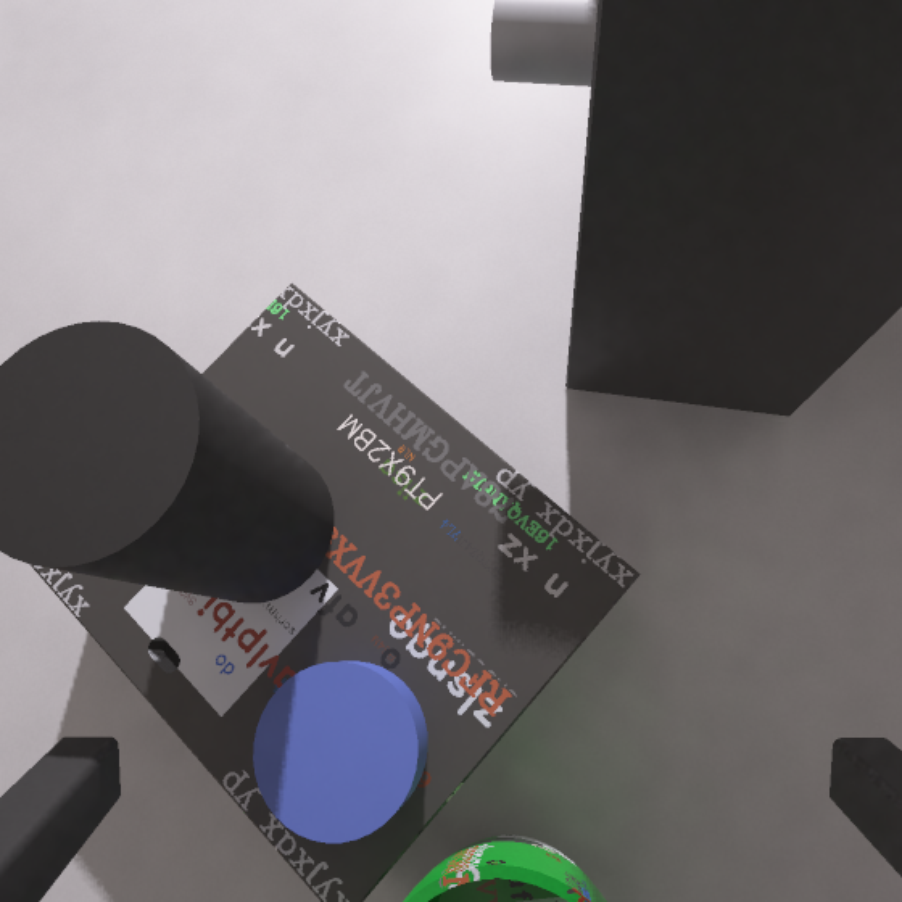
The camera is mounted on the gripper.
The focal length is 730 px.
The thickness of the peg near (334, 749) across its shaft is 2.9 cm.
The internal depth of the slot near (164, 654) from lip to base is 0.6 cm.
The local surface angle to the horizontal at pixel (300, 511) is 90 deg.
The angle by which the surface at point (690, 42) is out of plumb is 0 deg.
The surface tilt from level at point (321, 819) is 0 deg.
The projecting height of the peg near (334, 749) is 1.1 cm.
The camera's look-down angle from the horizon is 73 deg.
